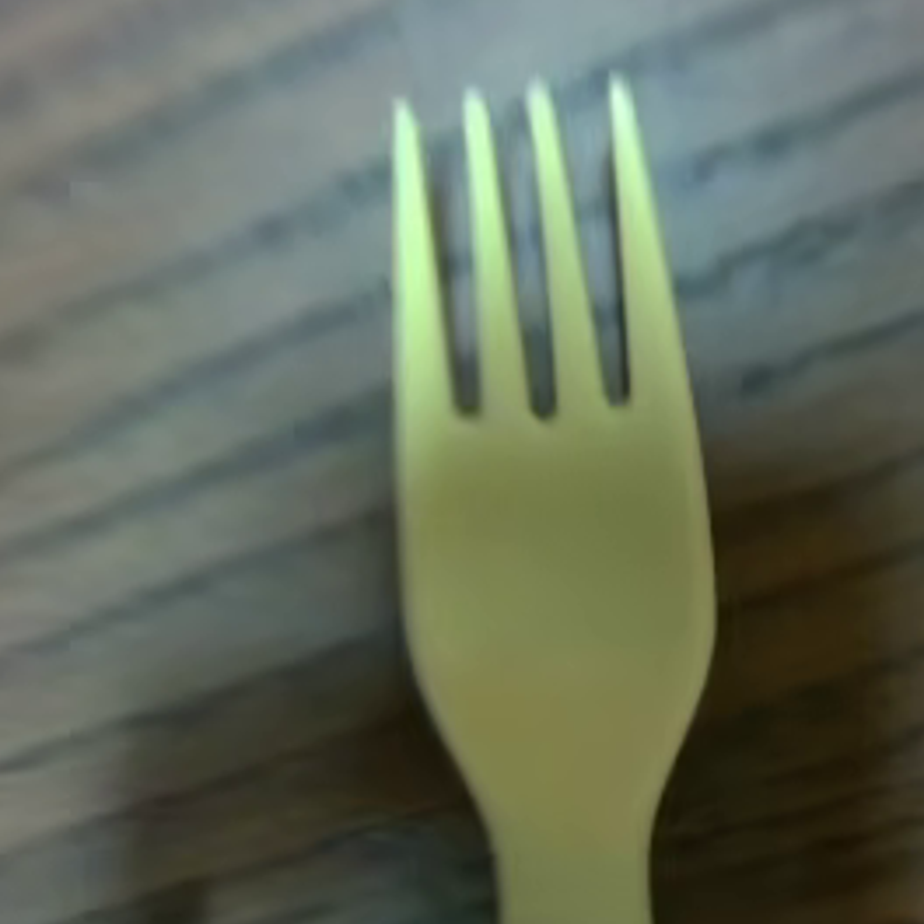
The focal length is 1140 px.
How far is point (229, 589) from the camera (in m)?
0.102
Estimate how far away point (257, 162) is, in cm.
9.7
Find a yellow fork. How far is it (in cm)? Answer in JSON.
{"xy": [554, 502], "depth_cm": 9.6}
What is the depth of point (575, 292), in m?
0.096
